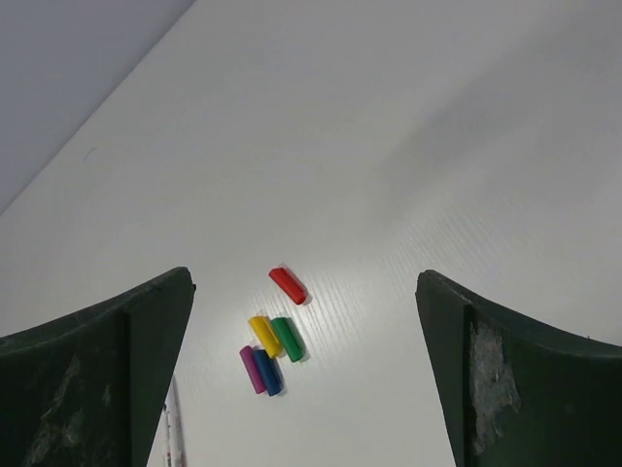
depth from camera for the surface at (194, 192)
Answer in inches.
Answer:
17.2in, roughly.
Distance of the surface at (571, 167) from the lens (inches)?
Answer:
Approximately 10.0in.
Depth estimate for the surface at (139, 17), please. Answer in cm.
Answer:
The camera is 51.4cm from the surface at (139, 17).
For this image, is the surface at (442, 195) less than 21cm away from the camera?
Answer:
no
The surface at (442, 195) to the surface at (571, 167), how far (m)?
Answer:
~0.086m
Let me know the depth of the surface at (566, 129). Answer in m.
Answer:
I'd estimate 0.261m.
